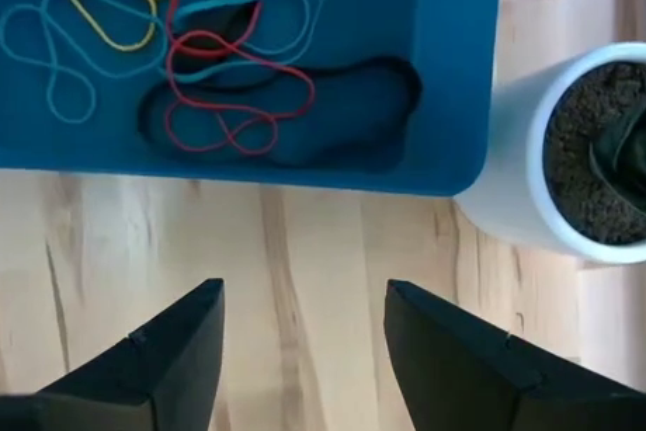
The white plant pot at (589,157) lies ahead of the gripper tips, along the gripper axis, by 0.100 m.
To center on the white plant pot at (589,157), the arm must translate right.
